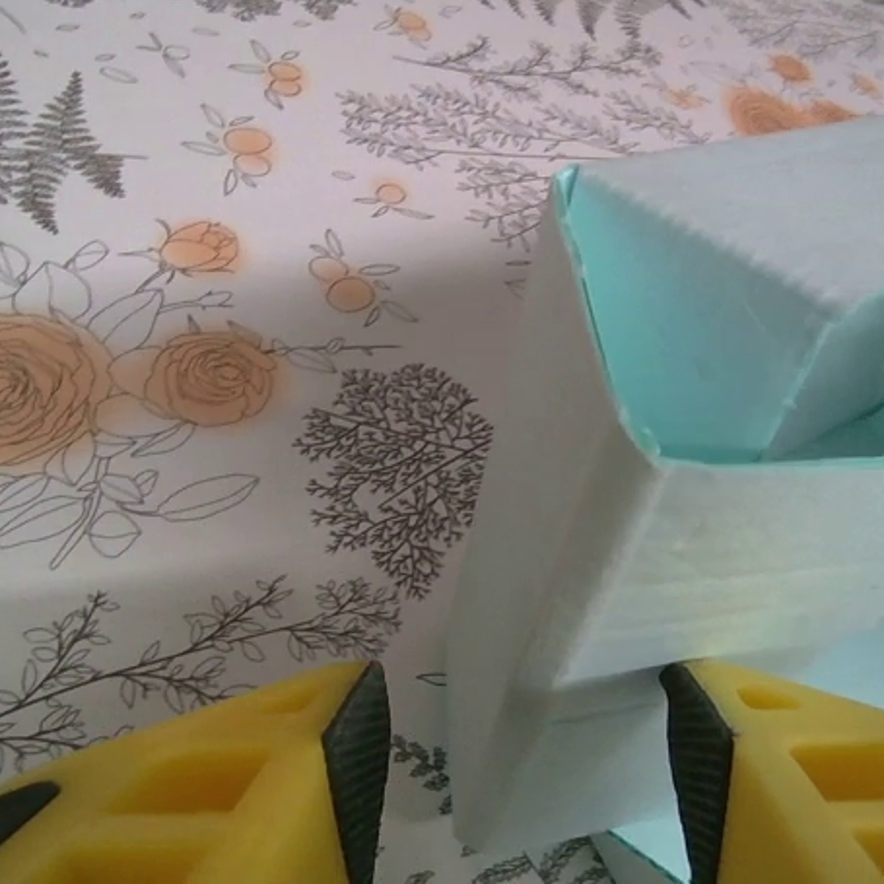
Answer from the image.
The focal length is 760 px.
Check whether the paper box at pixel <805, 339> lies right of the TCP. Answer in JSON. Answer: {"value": true}
